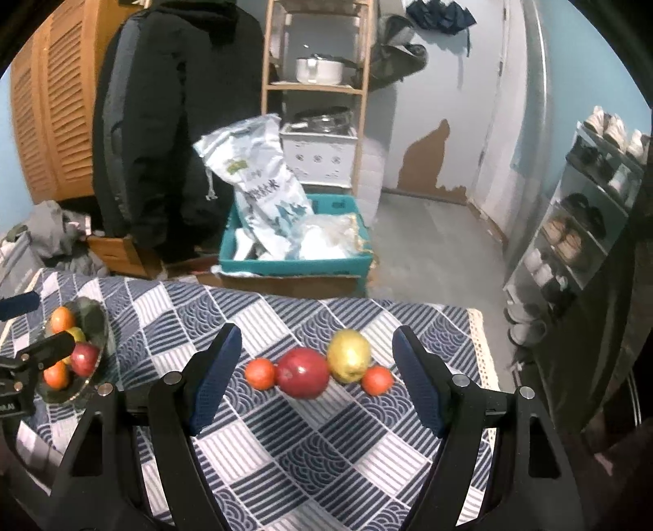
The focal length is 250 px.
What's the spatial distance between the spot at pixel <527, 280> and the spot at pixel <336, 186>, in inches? Looks like 37.9 in.
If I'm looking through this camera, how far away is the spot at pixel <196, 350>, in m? 0.355 m.
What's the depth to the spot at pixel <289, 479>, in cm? Around 23.1 cm.
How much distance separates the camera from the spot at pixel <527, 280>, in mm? About 851 mm.
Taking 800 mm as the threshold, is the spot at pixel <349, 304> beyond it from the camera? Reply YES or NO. NO.
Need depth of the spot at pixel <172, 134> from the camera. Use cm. That's 47.5 cm.
